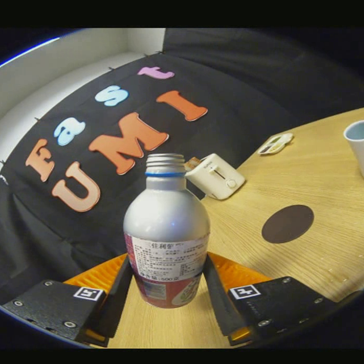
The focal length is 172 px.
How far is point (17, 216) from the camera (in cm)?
91.3
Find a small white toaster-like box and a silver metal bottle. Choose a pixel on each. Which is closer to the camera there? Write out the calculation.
Small white toaster-like box: pixel (216, 176), depth ≈ 55.4 cm
Silver metal bottle: pixel (166, 220), depth ≈ 10.0 cm
Depths: 10.0 < 55.4
Closer: silver metal bottle
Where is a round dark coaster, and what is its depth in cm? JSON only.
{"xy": [287, 223], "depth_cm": 23.4}
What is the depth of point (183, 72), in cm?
80.3
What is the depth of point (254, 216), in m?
0.35
